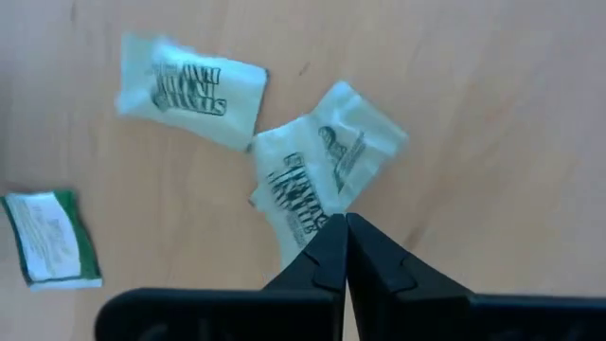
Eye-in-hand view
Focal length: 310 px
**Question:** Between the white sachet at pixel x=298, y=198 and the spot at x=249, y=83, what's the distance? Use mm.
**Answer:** 50 mm

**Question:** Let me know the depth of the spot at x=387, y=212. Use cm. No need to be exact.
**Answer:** 12 cm

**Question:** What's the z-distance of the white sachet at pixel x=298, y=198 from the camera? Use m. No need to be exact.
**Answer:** 0.13 m

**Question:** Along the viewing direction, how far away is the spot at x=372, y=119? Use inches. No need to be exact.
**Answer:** 5 in

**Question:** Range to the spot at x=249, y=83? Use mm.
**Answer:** 122 mm

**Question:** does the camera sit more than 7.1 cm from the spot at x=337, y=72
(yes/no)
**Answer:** yes

